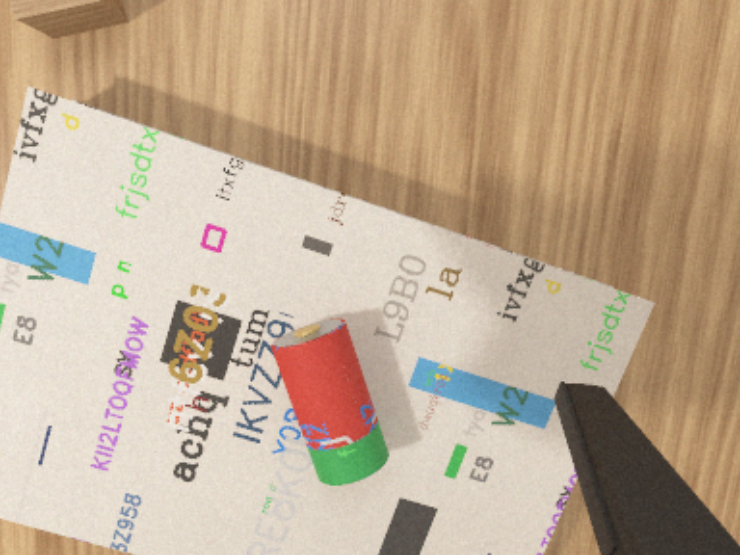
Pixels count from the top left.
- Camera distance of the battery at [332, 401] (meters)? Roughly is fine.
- 0.19 m
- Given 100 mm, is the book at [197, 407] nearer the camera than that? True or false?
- False
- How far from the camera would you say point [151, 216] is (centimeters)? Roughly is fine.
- 21 cm
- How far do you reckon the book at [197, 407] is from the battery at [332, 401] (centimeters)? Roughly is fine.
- 6 cm
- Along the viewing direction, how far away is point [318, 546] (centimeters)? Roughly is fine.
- 23 cm
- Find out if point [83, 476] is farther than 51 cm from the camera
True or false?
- False
